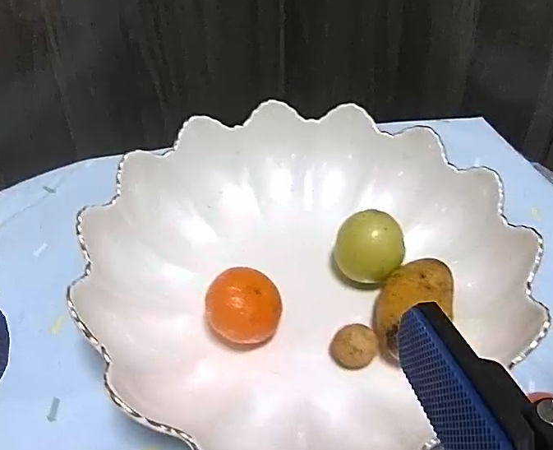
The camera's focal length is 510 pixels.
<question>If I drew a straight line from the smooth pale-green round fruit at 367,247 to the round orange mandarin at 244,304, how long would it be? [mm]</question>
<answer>88 mm.</answer>
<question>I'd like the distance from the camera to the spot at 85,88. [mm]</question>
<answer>470 mm.</answer>
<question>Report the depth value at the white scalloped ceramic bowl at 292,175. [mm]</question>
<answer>388 mm.</answer>
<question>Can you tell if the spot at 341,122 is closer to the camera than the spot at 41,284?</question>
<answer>No.</answer>
